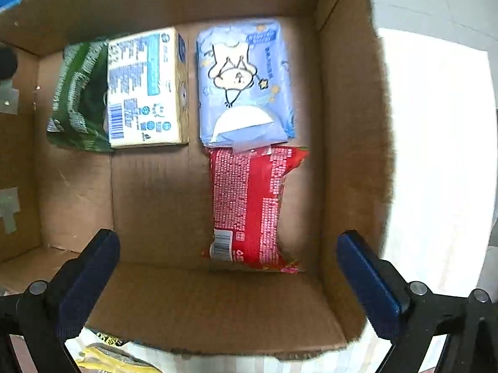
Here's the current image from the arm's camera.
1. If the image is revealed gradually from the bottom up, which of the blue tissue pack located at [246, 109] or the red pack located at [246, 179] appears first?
the red pack
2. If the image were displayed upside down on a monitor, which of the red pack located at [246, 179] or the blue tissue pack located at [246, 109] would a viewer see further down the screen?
the blue tissue pack
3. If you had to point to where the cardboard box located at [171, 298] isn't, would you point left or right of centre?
right
